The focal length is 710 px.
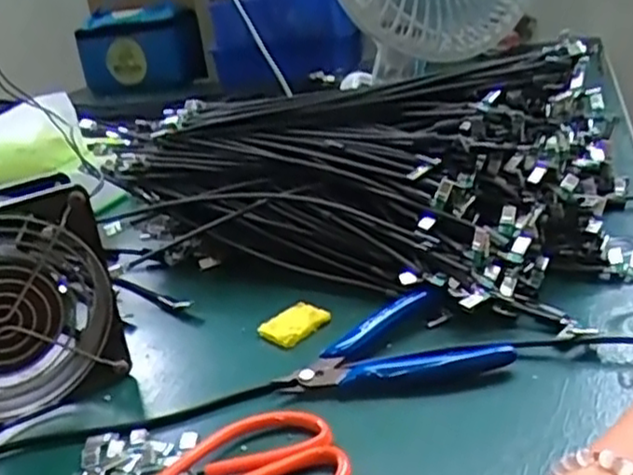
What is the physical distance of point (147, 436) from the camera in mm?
362

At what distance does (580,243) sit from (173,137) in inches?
12.25

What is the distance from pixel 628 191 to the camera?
0.56 m

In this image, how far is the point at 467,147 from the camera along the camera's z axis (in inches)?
17.97

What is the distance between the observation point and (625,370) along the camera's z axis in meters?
0.36

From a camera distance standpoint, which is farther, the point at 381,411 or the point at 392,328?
the point at 392,328

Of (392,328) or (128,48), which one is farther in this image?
(128,48)

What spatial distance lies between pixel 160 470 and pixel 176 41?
1088mm

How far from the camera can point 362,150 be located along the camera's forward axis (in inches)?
19.48

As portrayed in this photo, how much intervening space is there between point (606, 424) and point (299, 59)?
3.198ft

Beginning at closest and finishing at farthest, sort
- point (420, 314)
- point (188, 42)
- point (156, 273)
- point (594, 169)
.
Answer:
point (420, 314)
point (594, 169)
point (156, 273)
point (188, 42)

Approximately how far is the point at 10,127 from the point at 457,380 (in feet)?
1.64

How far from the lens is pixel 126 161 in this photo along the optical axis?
1.850ft

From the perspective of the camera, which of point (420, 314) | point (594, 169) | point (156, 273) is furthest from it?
point (156, 273)

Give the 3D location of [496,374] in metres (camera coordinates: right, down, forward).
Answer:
(0.094, 0.072, 0.374)

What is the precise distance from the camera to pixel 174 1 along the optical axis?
1.29 meters

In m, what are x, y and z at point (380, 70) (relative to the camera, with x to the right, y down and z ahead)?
(0.061, -0.158, 0.678)

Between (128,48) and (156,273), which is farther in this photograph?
(128,48)

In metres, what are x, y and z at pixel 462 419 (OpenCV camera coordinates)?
(0.071, 0.088, 0.346)

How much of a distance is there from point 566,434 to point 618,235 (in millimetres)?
215

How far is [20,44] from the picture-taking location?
132.2cm

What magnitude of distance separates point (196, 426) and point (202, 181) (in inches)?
8.99

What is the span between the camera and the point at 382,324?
416 mm
